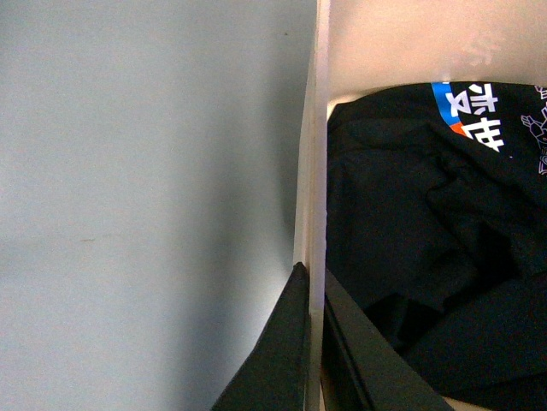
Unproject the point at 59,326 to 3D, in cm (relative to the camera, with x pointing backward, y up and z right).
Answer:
(-37.2, -12.8, -23.5)

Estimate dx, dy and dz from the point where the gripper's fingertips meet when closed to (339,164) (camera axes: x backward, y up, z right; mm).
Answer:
(-180, 56, 45)

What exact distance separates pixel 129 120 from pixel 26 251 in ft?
0.616

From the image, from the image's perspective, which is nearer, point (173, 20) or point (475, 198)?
point (475, 198)

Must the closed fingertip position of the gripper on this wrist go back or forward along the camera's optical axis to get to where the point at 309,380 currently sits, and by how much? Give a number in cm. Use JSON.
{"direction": "back", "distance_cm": 2.5}

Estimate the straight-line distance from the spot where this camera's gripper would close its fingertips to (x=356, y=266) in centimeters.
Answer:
18.3

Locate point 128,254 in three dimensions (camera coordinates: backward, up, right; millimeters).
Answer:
(-378, -49, -161)

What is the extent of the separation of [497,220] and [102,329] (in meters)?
0.398

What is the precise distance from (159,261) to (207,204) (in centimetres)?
8.2

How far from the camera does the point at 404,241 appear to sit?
0.276 metres

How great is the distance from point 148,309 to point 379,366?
13.95 inches

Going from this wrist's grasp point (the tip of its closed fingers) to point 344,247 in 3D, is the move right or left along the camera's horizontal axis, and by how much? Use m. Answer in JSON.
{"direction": "right", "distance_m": 0.047}

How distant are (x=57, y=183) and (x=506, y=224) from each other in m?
0.449

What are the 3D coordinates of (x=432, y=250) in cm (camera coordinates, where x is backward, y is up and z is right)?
(-27.5, -3.2, 12.9)

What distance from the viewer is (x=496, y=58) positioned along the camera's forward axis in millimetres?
244

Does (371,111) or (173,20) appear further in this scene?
(173,20)

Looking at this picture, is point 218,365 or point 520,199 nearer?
point 520,199

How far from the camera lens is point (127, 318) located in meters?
0.371

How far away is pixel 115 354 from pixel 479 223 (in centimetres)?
37.7

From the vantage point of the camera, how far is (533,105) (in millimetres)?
271

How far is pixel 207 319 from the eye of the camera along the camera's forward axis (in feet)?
1.210

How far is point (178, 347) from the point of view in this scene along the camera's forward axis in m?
0.366

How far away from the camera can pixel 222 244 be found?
376 millimetres

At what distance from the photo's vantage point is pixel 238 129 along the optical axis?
1.274 ft

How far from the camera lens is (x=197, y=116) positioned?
0.391 m
